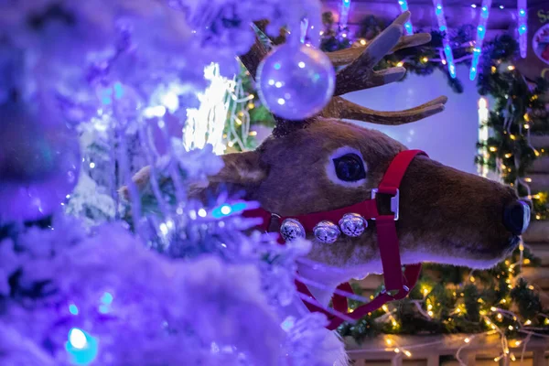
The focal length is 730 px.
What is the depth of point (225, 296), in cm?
60.8
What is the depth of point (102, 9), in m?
0.579
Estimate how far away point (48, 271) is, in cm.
60.5
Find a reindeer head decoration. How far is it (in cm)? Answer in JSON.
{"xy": [360, 168], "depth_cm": 105.6}
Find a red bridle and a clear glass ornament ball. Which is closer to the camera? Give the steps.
Red bridle: pixel (384, 242), depth ≈ 101.8 cm
Clear glass ornament ball: pixel (296, 81), depth ≈ 74.2 cm
Depths: 74.2 < 101.8
Answer: clear glass ornament ball
